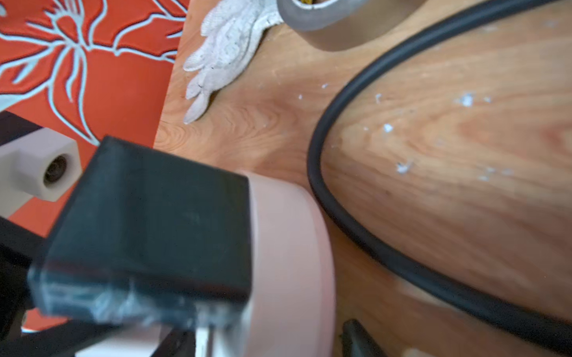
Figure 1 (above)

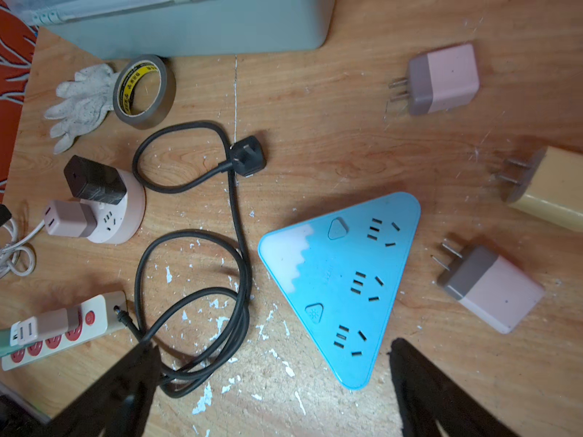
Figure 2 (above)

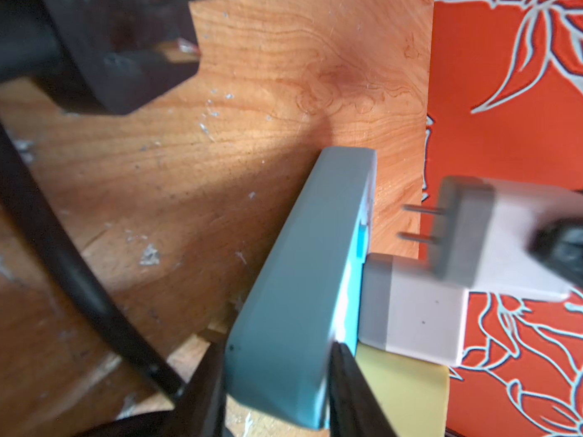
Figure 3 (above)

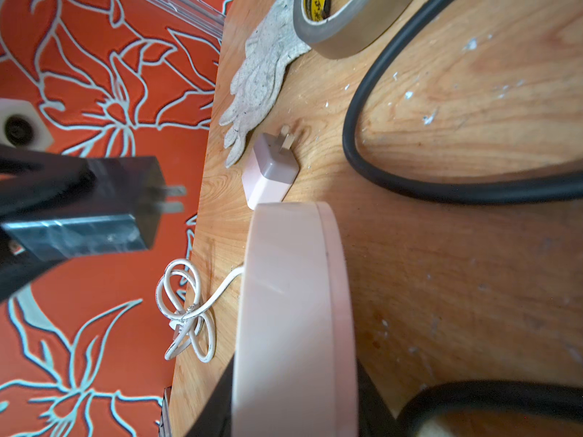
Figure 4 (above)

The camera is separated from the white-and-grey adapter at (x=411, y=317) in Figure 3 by 0.15 m.
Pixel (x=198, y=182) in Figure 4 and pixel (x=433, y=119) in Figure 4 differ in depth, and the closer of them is pixel (x=433, y=119) in Figure 4.
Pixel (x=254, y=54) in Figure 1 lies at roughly 0.22 m from the camera.
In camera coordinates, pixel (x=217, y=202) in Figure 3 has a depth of 0.10 m.
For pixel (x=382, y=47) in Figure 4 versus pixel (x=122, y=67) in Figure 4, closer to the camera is pixel (x=382, y=47) in Figure 4.
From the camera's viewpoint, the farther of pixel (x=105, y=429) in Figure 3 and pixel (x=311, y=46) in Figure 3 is pixel (x=311, y=46) in Figure 3.
